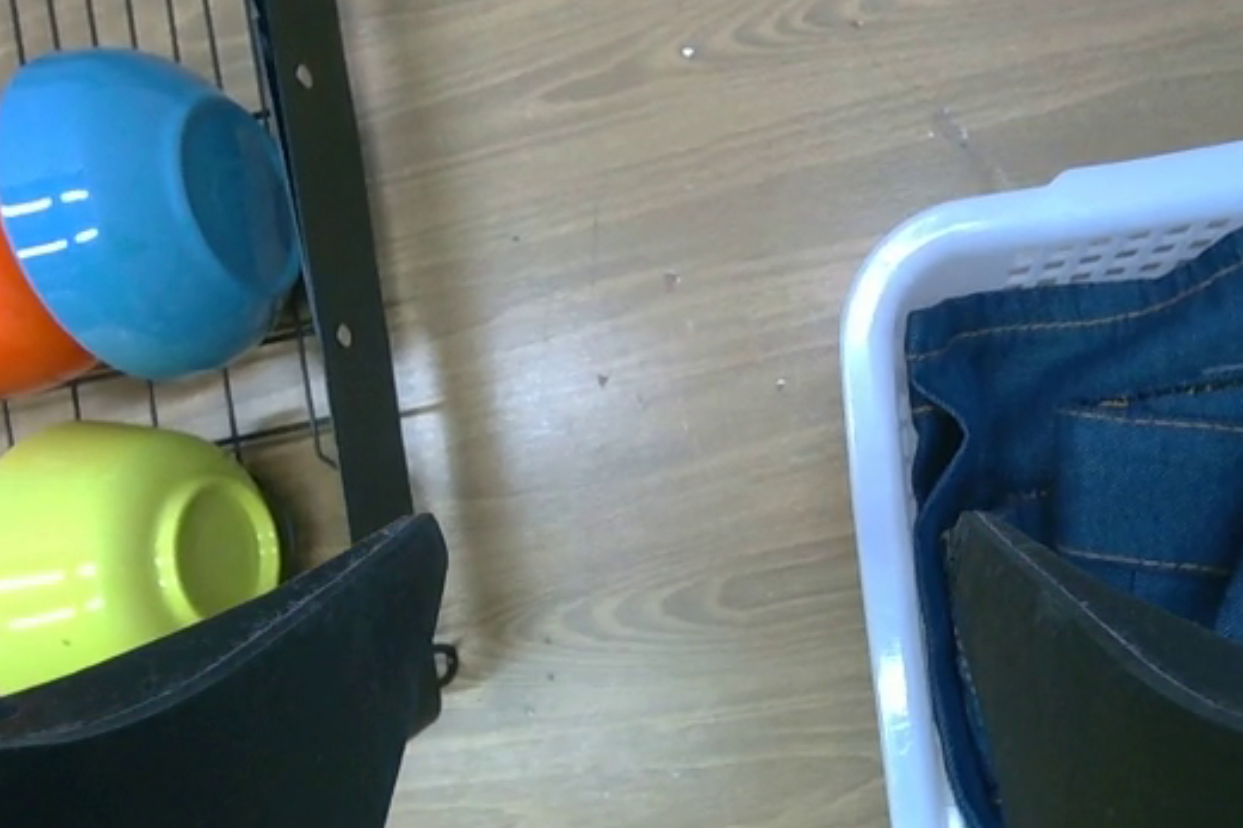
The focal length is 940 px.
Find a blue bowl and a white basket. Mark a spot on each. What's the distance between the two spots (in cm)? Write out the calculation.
Blue bowl: pixel (139, 182), depth ~ 28.9 cm
White basket: pixel (1110, 223), depth ~ 24.8 cm
Difference in the image plane ~ 28.6 cm
Depth difference = 28.9 - 24.8 = 4.1 cm
Straight-line distance = sqrt(difference in the image plane**2 + depth difference**2) = sqrt(28.6**2 + 4.1**2) = 28.9 cm
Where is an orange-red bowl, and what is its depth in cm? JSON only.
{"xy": [17, 354], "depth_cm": 32.6}
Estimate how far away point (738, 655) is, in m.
0.368
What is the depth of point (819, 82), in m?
0.361
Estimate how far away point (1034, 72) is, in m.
0.348
